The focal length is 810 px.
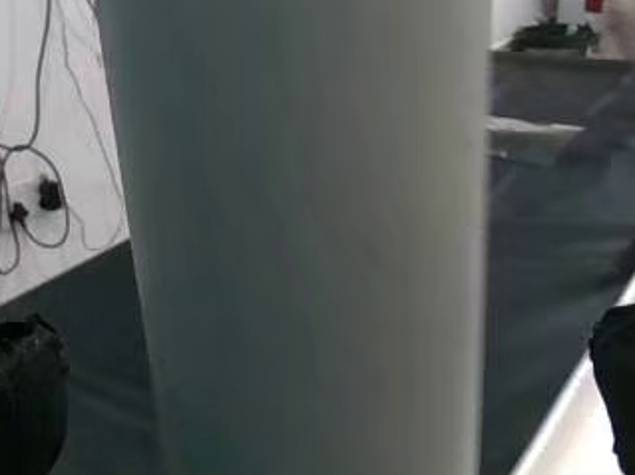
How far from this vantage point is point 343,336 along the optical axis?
76 millimetres

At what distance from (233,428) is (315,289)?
18mm

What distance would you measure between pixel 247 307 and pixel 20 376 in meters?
0.03

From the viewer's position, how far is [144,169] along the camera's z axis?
7.1 cm

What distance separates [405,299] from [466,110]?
0.061ft

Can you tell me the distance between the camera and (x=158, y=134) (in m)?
0.07

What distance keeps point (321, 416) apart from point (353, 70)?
1.33 inches

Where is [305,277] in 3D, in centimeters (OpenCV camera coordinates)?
(-0.1, 0.4, 7.2)

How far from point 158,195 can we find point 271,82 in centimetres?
1.6

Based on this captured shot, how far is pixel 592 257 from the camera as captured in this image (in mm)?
400

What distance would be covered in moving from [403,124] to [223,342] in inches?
1.01

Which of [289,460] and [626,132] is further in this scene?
[626,132]

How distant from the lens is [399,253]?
3.00 inches

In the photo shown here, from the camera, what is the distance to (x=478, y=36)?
0.07 meters

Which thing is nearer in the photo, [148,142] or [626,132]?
[148,142]

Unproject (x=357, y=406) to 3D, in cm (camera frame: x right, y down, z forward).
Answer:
(0.4, 1.7, 8.0)

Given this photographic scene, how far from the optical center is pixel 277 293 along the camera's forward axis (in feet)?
0.24

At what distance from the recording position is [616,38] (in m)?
1.02

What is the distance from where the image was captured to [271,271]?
0.233ft

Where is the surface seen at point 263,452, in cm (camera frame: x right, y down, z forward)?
(-0.5, 2.2, 8.0)
